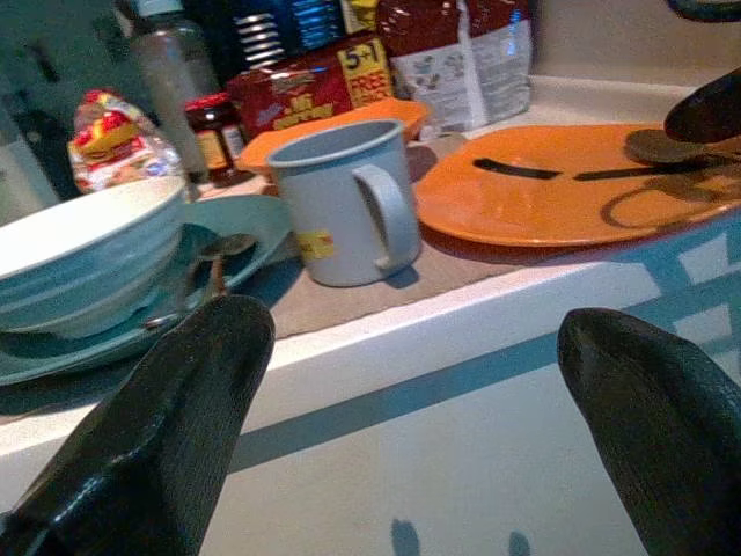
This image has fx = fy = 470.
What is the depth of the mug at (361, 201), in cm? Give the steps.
Real size ≈ 7.0 cm
Edge pixels: (293, 224), (411, 186)
Size in the image = √((411 - 293)² + (224 - 186)²) = 124 px
Distance = focal length × real size / size in the image = 470 × 7.0 / 124 = 26.5 cm
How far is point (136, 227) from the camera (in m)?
0.254
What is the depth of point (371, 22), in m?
0.533
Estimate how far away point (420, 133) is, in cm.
54.5
